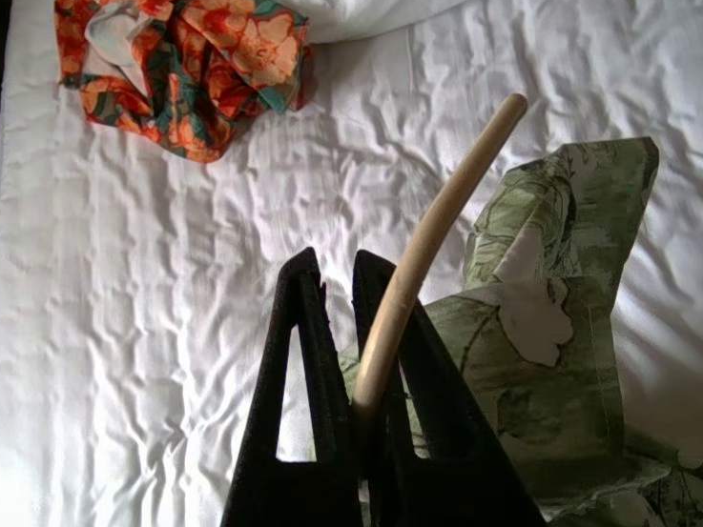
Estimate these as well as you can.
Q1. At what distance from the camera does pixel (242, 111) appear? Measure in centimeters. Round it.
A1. 81

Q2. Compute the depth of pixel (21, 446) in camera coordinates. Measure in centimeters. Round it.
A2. 77

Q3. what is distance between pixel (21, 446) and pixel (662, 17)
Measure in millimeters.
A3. 943

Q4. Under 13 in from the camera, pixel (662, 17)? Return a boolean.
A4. false

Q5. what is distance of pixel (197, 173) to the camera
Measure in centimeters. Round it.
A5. 84

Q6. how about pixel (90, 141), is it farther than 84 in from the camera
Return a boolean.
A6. false

